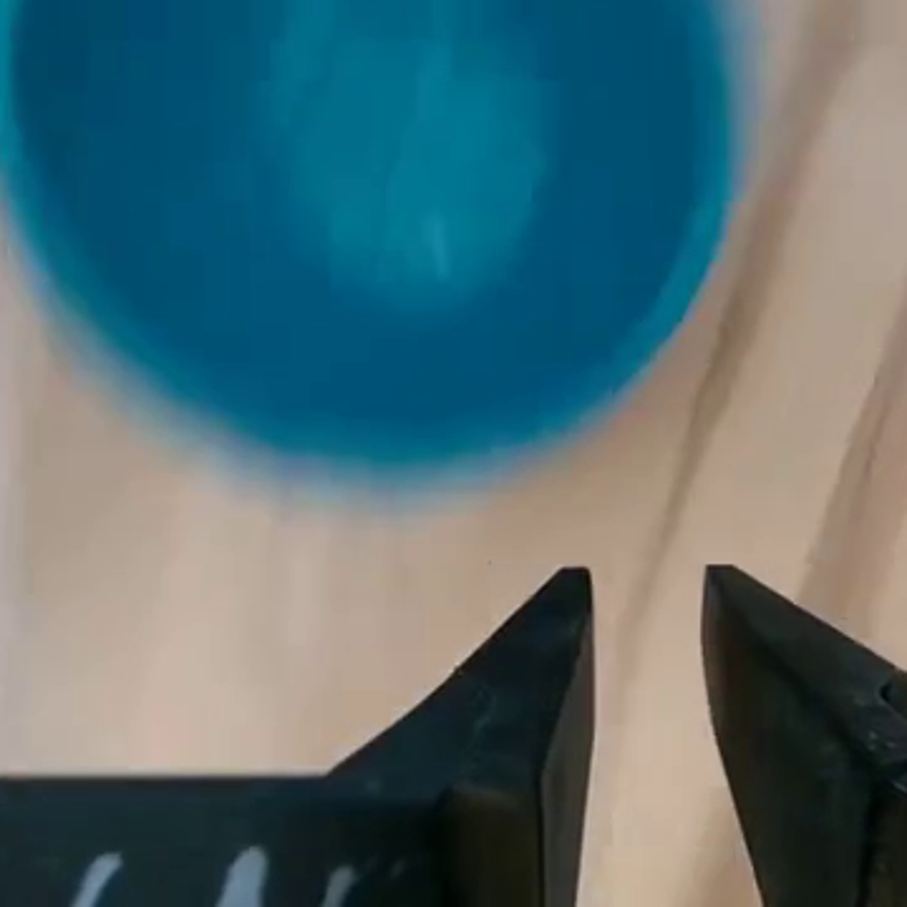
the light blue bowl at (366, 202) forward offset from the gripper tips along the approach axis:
14 cm
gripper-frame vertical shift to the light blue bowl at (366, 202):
up 5 cm
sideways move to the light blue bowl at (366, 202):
left 7 cm
